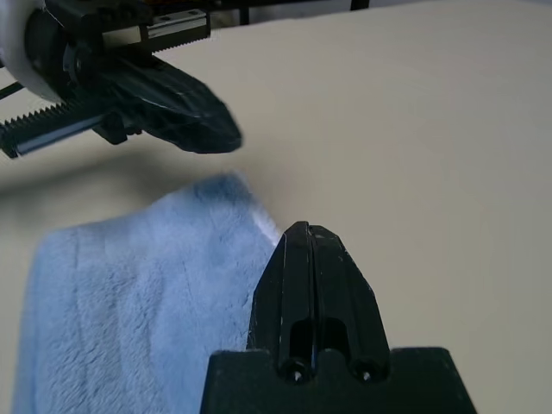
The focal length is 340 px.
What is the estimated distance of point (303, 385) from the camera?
0.204 ft

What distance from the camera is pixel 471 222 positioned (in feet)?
0.83

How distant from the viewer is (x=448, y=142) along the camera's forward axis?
0.34 m

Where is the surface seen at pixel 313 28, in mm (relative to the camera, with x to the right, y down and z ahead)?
(81, -342, 643)

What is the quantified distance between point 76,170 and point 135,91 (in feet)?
0.49

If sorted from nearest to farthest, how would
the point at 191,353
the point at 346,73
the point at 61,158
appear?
the point at 191,353 < the point at 61,158 < the point at 346,73

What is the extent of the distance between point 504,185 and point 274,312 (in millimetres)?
295

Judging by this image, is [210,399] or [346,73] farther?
[346,73]

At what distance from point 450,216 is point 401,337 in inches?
4.74

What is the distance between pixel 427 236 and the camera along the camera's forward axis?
240 mm

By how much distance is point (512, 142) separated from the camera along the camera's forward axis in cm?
35.3

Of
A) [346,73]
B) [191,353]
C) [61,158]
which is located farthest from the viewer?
[346,73]

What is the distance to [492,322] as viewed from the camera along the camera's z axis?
191 mm

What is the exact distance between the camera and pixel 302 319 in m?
0.08

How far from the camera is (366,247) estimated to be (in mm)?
229

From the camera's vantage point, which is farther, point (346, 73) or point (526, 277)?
point (346, 73)

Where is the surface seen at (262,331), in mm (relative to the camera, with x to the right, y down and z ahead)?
(-2, 29, 79)

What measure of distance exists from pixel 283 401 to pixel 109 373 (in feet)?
0.43

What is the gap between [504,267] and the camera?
0.22 metres

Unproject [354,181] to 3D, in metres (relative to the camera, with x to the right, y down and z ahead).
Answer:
(0.069, -0.022, 0.283)

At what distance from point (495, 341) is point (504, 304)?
0.098ft

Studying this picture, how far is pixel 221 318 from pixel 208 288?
0.02m

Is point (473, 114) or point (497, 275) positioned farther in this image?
point (473, 114)
